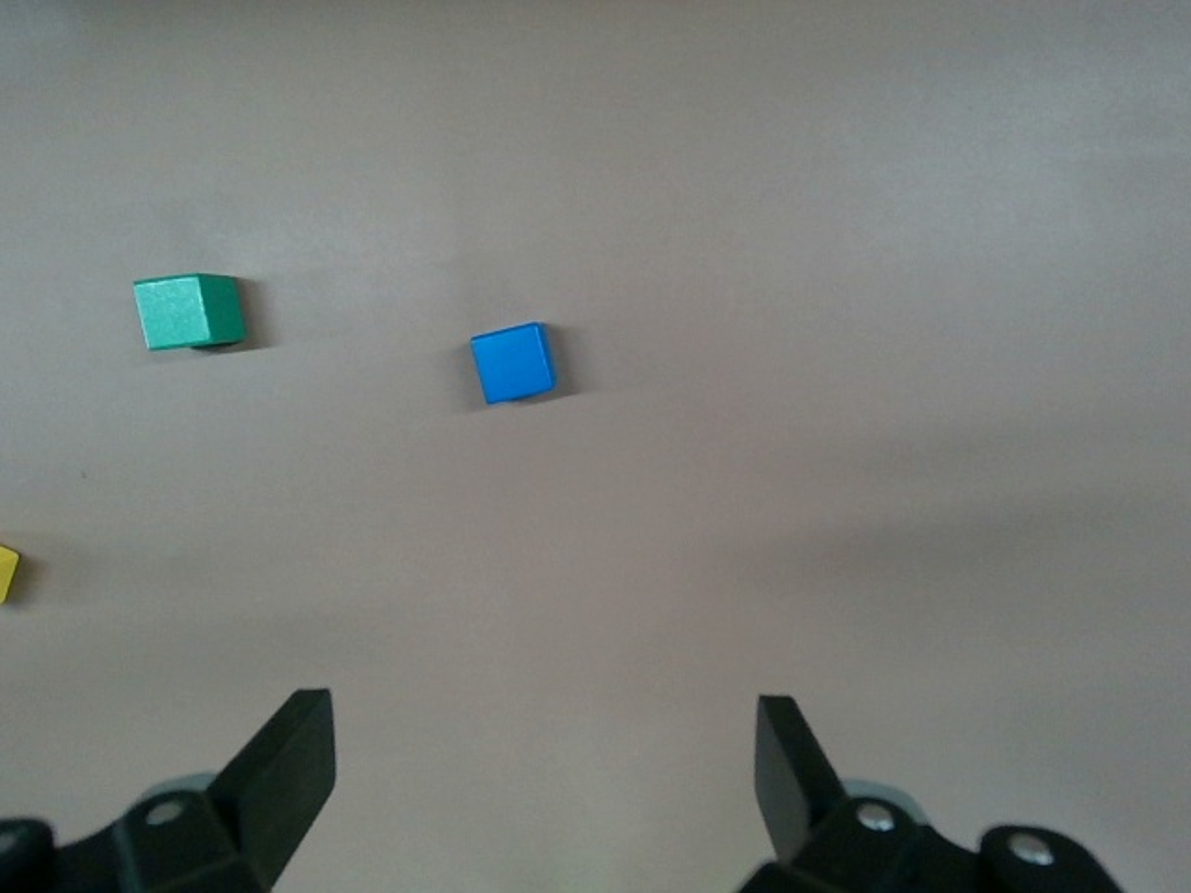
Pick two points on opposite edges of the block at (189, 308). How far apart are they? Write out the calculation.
Physical size ≈ 4.9 cm
Edges: (185, 276), (194, 346)
Size in the image = sqrt((194 - 185)^2 + (346 - 276)^2) = 71 px
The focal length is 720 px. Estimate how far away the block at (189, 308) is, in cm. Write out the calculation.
Depth = focal length * physical size / size in the image = 720 * 4.9 / 71 = 49.7 cm
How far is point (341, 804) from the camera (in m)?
0.633
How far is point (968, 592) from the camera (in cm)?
58.5
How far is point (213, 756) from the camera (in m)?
0.627
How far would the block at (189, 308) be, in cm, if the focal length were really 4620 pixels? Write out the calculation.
Depth = focal length * physical size / size in the image = 4620 * 4.9 / 71 = 318.8 cm
